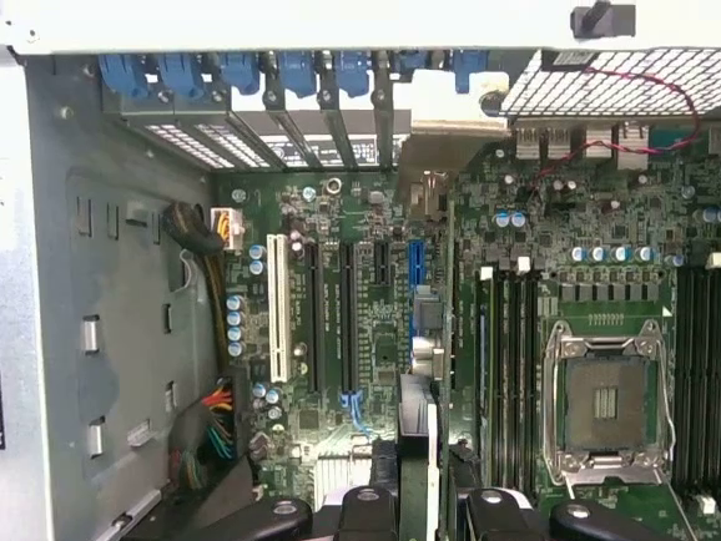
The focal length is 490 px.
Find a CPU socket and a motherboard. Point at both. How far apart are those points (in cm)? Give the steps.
CPU socket: pixel (608, 424), depth ~ 30.1 cm
Motherboard: pixel (580, 292), depth ~ 29.4 cm
Difference in the image plane ~ 8.4 cm
Depth difference = 30.1 - 29.4 = 0.7 cm
Straight-line distance = sqrt(difference in the image plane**2 + depth difference**2) = sqrt(8.4**2 + 0.7**2) = 8.4 cm
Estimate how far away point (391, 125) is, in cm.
20.8
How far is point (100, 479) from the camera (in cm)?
18.1
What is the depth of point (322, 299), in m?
0.29
